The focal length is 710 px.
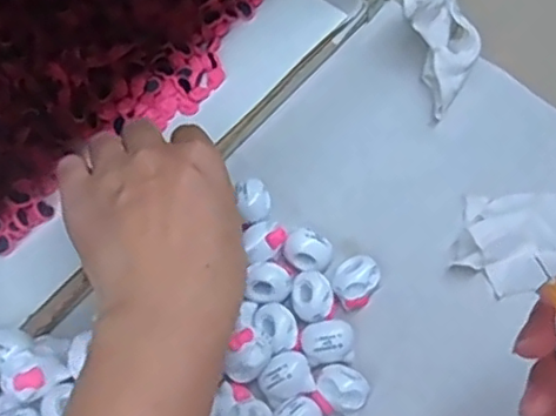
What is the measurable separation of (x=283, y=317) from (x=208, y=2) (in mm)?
185

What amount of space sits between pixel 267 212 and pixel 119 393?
157 mm

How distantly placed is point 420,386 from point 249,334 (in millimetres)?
92

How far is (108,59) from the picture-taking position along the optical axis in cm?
39.0

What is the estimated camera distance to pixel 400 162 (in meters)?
0.400

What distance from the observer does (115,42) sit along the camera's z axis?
1.288ft

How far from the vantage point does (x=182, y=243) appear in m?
0.271

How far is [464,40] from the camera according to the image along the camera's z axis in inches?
16.40

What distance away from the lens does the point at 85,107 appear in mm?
382

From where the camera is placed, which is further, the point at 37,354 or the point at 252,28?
the point at 252,28

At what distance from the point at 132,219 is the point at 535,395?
0.161m

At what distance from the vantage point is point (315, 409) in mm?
334

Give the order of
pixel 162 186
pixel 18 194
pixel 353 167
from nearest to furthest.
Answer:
pixel 162 186
pixel 18 194
pixel 353 167

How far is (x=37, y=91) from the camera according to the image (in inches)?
15.18

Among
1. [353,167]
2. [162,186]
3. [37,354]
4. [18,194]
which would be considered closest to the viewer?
[162,186]

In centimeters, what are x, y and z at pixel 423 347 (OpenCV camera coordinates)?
(7.4, 7.1, 35.8)

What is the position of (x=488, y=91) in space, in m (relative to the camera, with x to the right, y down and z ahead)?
(0.126, -0.070, 0.420)

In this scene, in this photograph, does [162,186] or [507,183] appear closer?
[162,186]

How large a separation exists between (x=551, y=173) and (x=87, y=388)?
0.278 metres

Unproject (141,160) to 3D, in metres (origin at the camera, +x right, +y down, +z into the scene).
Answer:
(-0.056, -0.020, 0.299)

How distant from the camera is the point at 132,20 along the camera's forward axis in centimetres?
39.9

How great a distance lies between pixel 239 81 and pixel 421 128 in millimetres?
108

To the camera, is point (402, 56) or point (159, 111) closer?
point (159, 111)
